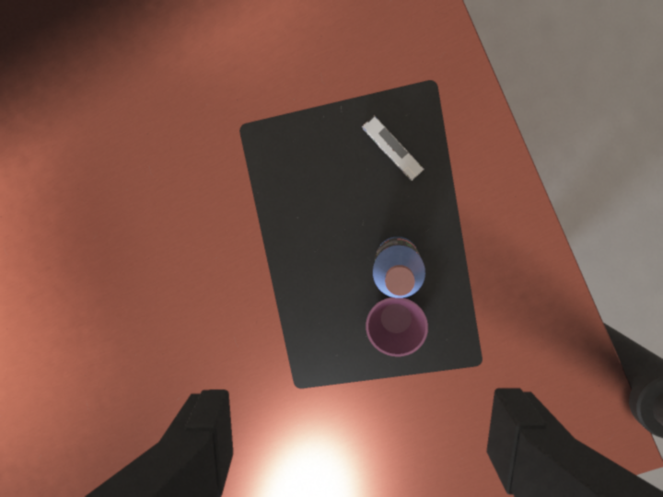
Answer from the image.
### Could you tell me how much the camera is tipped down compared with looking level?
Approximately 79°

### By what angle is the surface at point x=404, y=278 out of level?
Approximately 0°

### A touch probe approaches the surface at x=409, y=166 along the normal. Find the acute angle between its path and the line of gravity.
Approximately 0°

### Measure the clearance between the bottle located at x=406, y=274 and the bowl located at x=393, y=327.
Approximately 16 mm

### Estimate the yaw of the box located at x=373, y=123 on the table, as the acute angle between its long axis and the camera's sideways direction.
Approximately 47°

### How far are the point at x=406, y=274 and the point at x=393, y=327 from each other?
Approximately 186 mm

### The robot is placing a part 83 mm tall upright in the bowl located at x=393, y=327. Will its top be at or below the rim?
No

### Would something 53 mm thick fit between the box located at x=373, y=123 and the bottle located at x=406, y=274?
Yes

